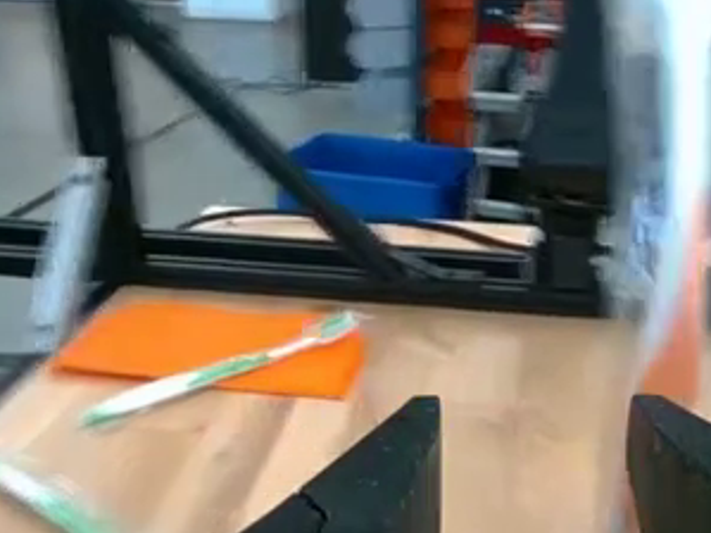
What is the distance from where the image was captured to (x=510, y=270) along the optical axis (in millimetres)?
627

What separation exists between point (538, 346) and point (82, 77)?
382mm

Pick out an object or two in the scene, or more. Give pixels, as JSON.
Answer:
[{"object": "held toothbrush", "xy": [667, 172]}]

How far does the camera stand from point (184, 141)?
3.79m

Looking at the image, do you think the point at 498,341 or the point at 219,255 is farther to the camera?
the point at 219,255

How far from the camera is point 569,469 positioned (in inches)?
16.68

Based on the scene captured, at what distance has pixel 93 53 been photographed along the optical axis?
578 millimetres

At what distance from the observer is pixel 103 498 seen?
0.42m

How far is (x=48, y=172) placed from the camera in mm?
3395

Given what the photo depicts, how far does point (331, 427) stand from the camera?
1.541 ft

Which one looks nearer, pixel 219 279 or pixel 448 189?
pixel 219 279

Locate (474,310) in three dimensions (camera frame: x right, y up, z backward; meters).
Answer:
(0.095, -0.035, -0.600)

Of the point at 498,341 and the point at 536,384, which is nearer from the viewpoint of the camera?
the point at 536,384

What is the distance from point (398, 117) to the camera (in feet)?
8.90

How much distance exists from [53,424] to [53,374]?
0.192ft

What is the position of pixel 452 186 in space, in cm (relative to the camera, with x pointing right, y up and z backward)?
(28.6, 22.8, -220.7)

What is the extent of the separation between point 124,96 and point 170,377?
220mm

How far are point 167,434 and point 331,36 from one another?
372.3 centimetres
